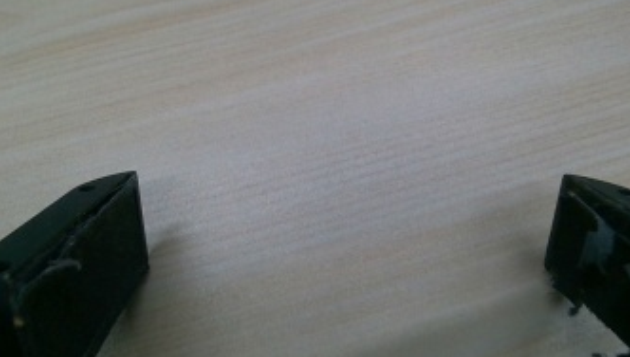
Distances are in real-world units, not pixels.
Q: So how far is pixel x=323, y=344 from pixel x=179, y=133?
A: 0.07 meters
Q: What's the range from the camera to pixel x=372, y=295?
A: 0.10 meters
Q: I'm checking: pixel x=323, y=344 further than 0.21 meters from the camera?
A: No
Q: I'd like the distance from the camera to pixel x=367, y=255.
A: 0.10 meters
